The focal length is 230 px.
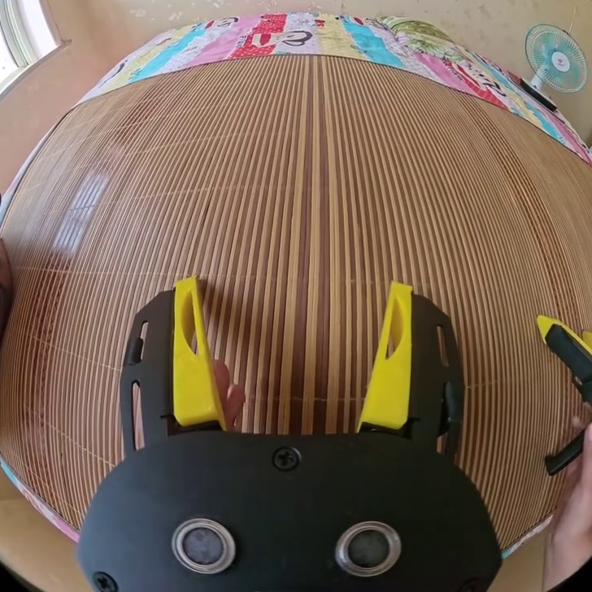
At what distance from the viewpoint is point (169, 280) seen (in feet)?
0.676

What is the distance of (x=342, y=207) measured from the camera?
21.9cm

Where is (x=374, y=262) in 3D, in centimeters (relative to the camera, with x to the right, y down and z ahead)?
(7.1, -3.0, 19.9)

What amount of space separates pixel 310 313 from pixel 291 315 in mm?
16

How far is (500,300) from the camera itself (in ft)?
0.605

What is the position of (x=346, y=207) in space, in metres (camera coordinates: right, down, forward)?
(0.051, -0.089, 0.219)

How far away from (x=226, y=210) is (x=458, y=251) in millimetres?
250

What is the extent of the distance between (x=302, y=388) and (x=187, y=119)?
1.442 feet

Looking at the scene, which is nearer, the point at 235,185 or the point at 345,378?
the point at 345,378

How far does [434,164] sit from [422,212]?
0.100 meters

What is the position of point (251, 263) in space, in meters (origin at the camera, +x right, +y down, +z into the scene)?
(-0.041, -0.030, 0.205)

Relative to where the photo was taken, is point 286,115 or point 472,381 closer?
point 472,381

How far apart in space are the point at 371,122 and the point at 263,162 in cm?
18.1

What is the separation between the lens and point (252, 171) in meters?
0.242

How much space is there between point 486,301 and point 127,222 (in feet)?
1.383

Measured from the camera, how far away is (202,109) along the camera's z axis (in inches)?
11.96

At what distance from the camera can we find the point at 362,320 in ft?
0.607

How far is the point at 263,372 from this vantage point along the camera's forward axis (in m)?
0.175

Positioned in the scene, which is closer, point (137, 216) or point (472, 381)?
point (472, 381)

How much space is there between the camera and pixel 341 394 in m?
0.168

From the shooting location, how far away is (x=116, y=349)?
187 millimetres
